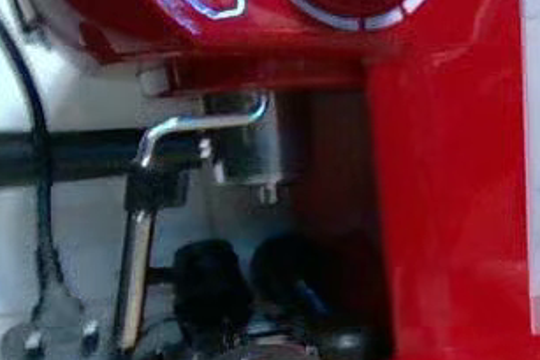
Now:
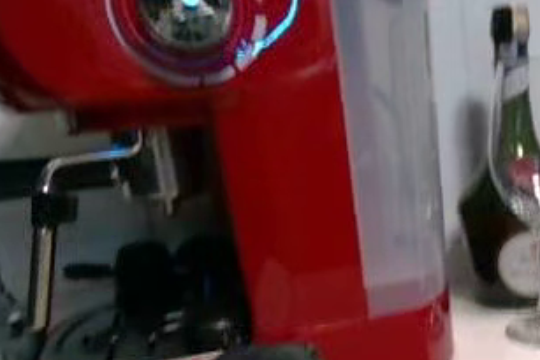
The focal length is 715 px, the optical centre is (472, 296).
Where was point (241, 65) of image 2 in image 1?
[410, 7]
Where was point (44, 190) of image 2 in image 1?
[144, 164]
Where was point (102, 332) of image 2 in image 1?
[171, 350]
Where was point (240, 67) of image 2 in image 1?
[407, 9]
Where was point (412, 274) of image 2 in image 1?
out of view
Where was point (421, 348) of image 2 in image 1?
out of view
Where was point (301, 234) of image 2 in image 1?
[461, 228]
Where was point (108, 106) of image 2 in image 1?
[240, 52]
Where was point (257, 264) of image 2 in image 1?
[406, 264]
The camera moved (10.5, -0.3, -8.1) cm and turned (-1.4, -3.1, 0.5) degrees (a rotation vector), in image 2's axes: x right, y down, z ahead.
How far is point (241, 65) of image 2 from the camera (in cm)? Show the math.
In image 1: (410, 7)
Lens distortion: small
Without the rotation = (410, 7) rotated by (1.4, 3.1, -0.5) degrees = (446, -12)
Parallax in x = 446 - 241 = 205 px
Pixels from centre = 446 - 472 = -26 px
Depth = (focal length · move right - pixels from centre · move ahead) / parallax = (715 · 10.5 - (-26) · (-8.1)) / 205 = (7507.5 - 210.6) / 205 = 7296.9 / 205 = 35.6 cm
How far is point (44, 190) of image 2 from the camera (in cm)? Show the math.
In image 1: (144, 164)
Lens distortion: small
Without the rotation = (144, 164) rotated by (1.4, 3.1, -0.5) degrees = (187, 152)
Parallax in x = 187 - 44 = 143 px
Pixels from centre = 187 - 472 = -285 px
Depth = (focal length · move right - pixels from centre · move ahead) / parallax = (715 · 10.5 - (-285) · (-8.1)) / 143 = (7507.5 - 2308.5) / 143 = 5199 / 143 = 36.4 cm
